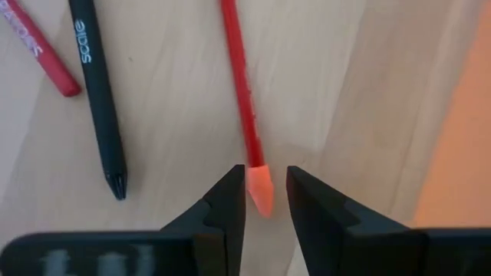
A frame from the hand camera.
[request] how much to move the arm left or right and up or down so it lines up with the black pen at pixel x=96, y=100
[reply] left: 3.1 inches, then up: 1.2 inches
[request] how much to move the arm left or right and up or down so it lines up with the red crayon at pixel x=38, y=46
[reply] left: 4.1 inches, then up: 2.1 inches
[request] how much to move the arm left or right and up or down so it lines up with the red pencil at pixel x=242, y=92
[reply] left: 0.5 inches, then up: 1.3 inches
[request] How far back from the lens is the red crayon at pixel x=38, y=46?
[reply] 4.4 inches
